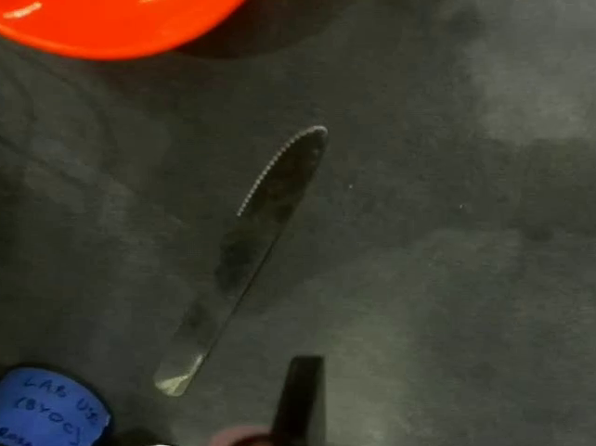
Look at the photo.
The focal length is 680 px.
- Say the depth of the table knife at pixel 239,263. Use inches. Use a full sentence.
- The depth of the table knife at pixel 239,263 is 11.2 inches.
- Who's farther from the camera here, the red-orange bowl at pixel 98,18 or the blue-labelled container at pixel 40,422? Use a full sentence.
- As for the red-orange bowl at pixel 98,18 and the blue-labelled container at pixel 40,422, the farther away is the blue-labelled container.
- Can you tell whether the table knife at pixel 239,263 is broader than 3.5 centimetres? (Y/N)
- N
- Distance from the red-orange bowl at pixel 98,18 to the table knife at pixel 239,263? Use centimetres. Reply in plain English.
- Straight-line distance, the table knife at pixel 239,263 to the red-orange bowl at pixel 98,18: 11.2 centimetres.
